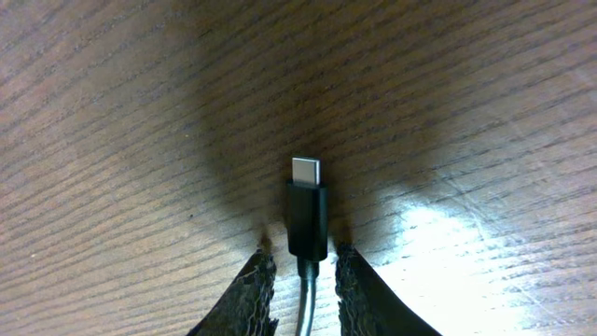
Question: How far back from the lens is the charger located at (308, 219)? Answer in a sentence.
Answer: The camera is separated from the charger located at (308, 219) by 8.5 cm.

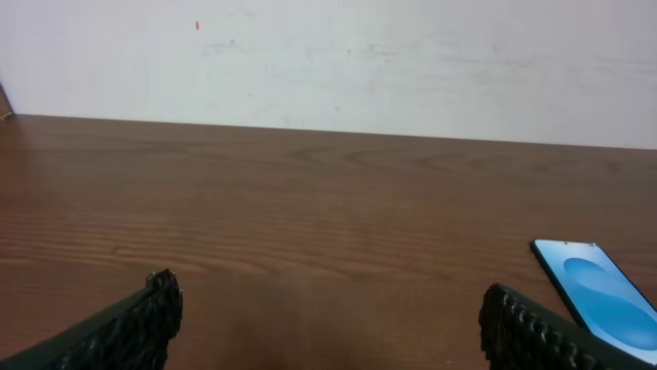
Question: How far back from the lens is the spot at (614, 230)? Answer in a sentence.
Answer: The camera is separated from the spot at (614, 230) by 41.1 cm.

